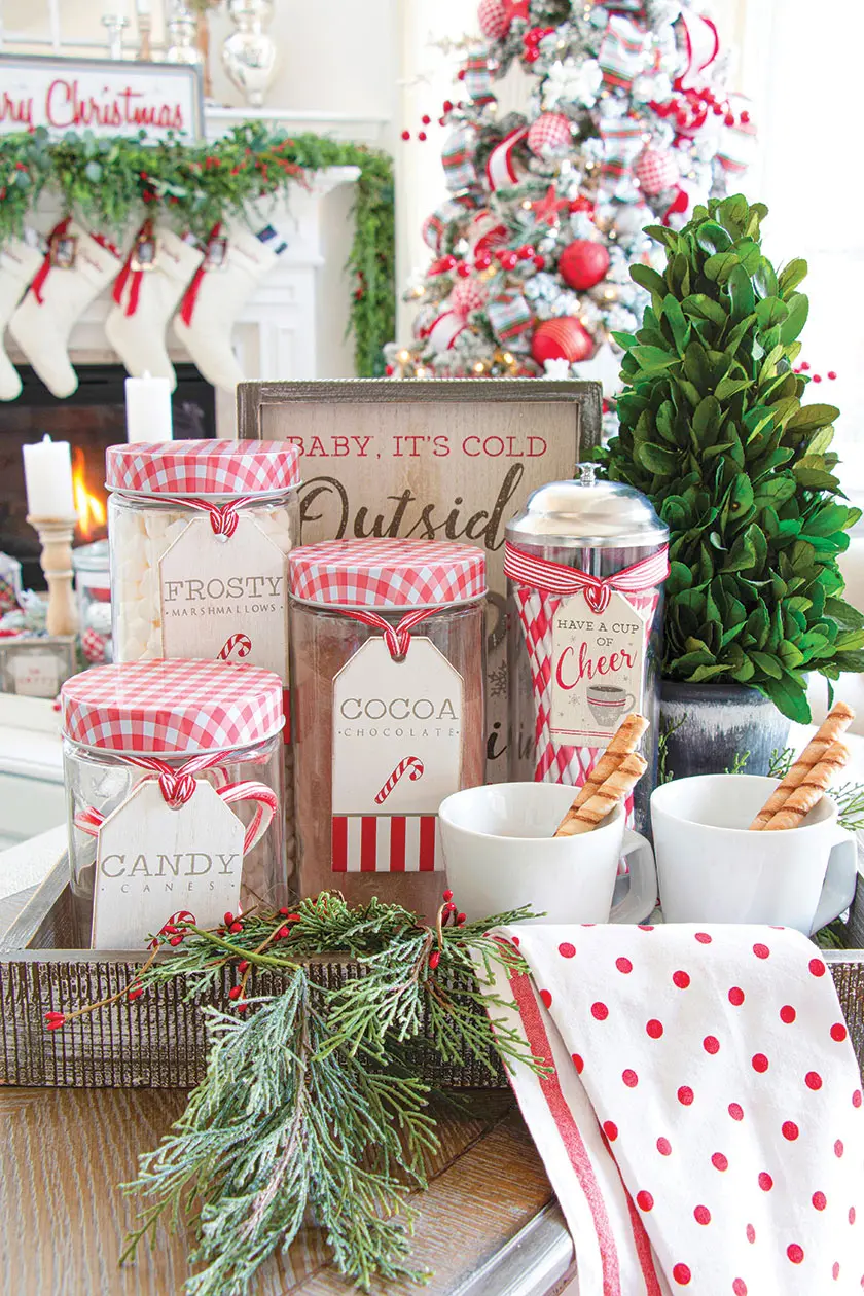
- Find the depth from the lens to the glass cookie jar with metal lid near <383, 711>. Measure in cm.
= 95
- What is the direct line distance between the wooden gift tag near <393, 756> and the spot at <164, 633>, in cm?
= 15
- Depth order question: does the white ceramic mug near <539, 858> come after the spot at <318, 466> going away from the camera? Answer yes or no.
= no
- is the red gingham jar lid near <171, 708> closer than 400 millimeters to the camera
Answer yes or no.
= no
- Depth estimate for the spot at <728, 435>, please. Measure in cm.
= 102
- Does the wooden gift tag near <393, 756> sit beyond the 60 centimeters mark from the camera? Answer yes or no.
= yes
